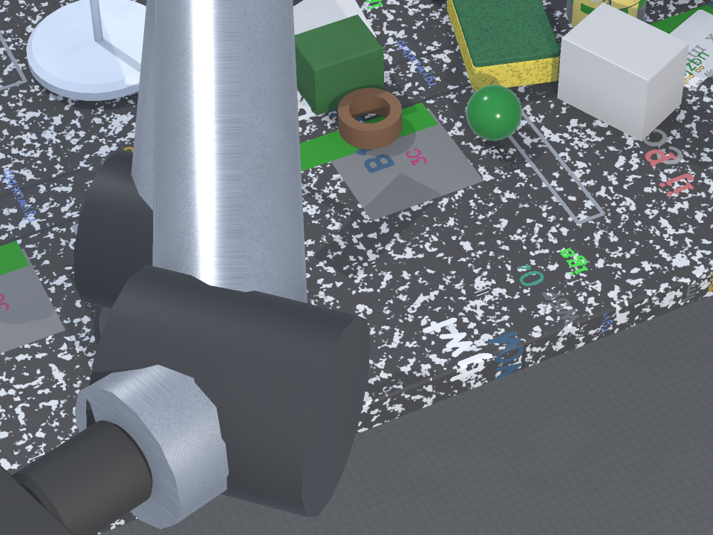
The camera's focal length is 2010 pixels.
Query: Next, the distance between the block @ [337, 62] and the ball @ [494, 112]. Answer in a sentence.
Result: My estimate is 0.13 m.
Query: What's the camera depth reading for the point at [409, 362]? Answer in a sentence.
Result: It's roughly 1.40 m from the lens.
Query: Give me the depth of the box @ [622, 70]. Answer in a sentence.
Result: It's about 1.52 m away.
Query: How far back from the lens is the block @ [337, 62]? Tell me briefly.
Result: Maybe 1.55 m.
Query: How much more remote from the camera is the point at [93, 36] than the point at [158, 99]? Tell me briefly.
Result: Something like 0.49 m.
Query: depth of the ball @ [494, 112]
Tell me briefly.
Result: Roughly 1.52 m.
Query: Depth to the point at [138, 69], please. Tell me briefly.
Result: Close to 1.59 m.
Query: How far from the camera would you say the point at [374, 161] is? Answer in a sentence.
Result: The point at [374, 161] sits about 1.54 m away.
